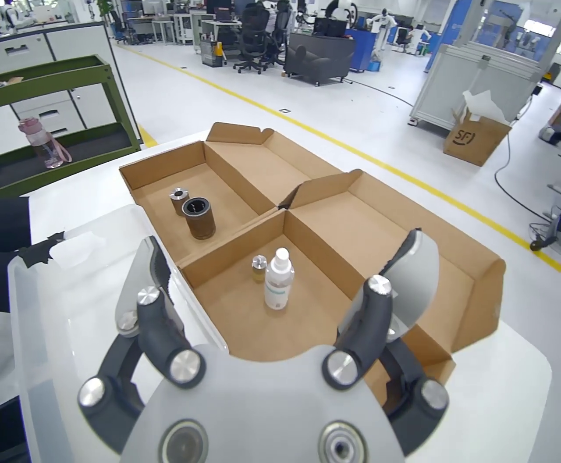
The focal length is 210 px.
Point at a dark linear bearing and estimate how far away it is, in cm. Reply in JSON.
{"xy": [199, 217], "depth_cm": 37.8}
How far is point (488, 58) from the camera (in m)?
1.512
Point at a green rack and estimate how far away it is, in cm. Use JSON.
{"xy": [87, 136], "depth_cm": 99.1}
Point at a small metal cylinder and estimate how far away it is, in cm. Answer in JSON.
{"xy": [178, 201], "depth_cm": 42.7}
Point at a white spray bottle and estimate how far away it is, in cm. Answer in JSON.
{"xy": [278, 286], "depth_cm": 28.1}
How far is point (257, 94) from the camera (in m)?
2.631
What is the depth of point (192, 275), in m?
0.333
